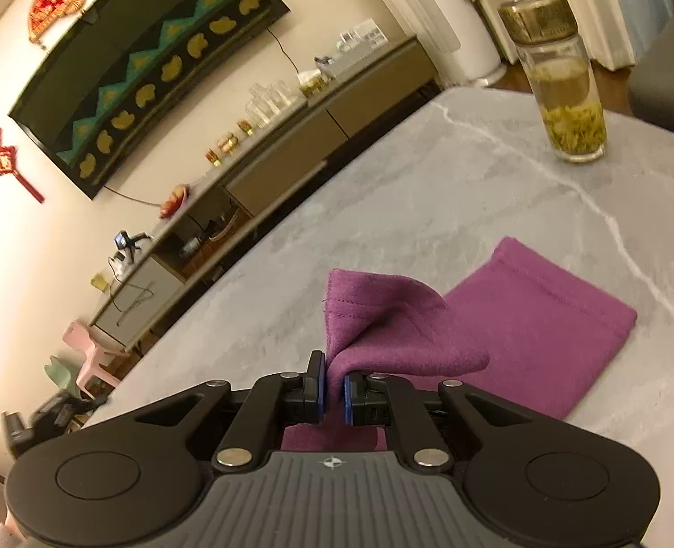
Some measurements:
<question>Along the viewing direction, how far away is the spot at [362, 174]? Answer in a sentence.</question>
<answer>It's about 1.5 ft away.</answer>
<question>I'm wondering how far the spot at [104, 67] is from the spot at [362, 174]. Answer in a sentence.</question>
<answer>My estimate is 5.2 ft.</answer>
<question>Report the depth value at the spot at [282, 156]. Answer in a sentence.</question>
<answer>The spot at [282, 156] sits about 4.5 ft away.</answer>
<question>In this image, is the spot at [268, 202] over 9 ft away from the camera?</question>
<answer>Nope</answer>
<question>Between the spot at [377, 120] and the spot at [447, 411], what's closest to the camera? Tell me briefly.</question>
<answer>Looks like the spot at [447, 411].</answer>
